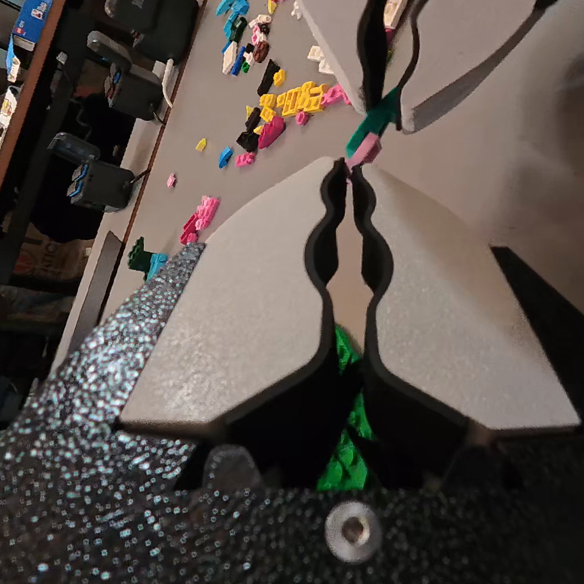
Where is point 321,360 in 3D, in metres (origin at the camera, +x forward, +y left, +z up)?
(0.075, -0.005, -0.009)

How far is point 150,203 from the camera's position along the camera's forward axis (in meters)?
0.492

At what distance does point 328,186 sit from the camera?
111 mm

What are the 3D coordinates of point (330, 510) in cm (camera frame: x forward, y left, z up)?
(5.7, -0.5, -2.2)

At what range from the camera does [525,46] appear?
136mm

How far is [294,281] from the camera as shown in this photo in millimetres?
88

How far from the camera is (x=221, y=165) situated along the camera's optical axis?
339 millimetres

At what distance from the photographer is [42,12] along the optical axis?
5.301ft

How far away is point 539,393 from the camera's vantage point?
6.8 centimetres

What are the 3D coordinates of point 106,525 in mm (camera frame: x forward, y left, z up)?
(62, 20, -24)

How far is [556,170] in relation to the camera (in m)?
0.124

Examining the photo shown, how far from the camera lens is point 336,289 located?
0.204 meters
